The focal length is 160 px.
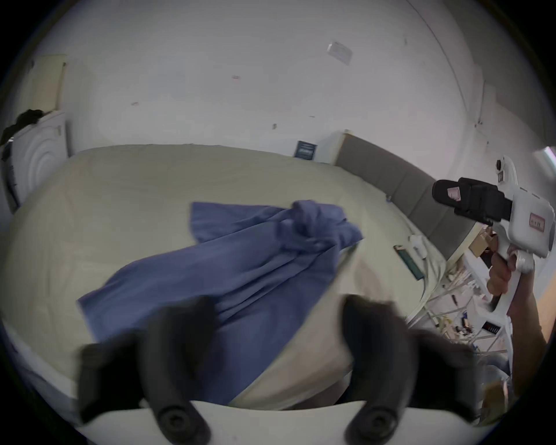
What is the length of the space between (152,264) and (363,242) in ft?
1.795

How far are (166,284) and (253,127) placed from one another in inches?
43.25

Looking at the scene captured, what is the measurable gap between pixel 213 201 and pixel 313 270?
0.314m

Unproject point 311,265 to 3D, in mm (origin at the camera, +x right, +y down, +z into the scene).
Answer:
(71, 90, 340)

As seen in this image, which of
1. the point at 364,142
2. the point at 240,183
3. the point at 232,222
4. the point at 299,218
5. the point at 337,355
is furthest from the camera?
the point at 364,142

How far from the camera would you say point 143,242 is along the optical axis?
255mm

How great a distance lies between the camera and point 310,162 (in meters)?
1.128

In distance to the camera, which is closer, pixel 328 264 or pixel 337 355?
pixel 337 355

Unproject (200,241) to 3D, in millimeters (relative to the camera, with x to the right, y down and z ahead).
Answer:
(-155, 37, 303)

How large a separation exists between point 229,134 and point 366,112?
4.042 ft

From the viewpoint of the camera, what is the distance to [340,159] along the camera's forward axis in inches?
48.64

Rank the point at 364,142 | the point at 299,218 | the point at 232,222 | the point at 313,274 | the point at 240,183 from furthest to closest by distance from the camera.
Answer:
the point at 364,142 > the point at 240,183 > the point at 299,218 > the point at 232,222 > the point at 313,274

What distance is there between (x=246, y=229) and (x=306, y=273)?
161mm

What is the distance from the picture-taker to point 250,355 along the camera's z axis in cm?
17.1

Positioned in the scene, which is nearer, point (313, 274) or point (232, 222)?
point (313, 274)

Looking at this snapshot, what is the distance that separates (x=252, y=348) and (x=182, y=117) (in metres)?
1.180

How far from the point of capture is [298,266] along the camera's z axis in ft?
1.074

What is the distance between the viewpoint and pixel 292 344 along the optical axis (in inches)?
8.02

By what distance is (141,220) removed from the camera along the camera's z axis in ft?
0.956

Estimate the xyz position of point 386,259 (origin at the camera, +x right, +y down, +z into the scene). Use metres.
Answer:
(0.344, 0.116, 0.445)

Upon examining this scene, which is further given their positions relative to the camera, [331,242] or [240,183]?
[240,183]

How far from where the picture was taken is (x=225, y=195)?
46.3cm

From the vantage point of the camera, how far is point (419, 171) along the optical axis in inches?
26.25
